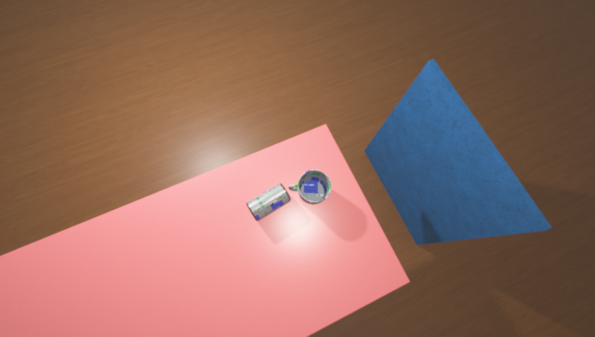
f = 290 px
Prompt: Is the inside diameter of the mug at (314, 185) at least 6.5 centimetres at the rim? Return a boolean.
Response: True

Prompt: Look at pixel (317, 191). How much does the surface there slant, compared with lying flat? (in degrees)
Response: 0 degrees.

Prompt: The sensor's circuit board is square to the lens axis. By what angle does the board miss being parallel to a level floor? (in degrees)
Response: 18 degrees.

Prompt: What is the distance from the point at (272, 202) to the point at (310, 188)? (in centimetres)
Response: 14.3 centimetres.

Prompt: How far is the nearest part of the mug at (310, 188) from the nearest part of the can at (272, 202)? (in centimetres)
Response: 1.1 centimetres.

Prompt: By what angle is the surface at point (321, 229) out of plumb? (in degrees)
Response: 90 degrees.

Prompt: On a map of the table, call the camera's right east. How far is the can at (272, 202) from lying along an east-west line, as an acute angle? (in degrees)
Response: 32 degrees.

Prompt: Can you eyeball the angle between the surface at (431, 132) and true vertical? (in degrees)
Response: 0 degrees.

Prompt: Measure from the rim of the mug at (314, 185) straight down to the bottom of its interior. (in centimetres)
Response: 7.8 centimetres.

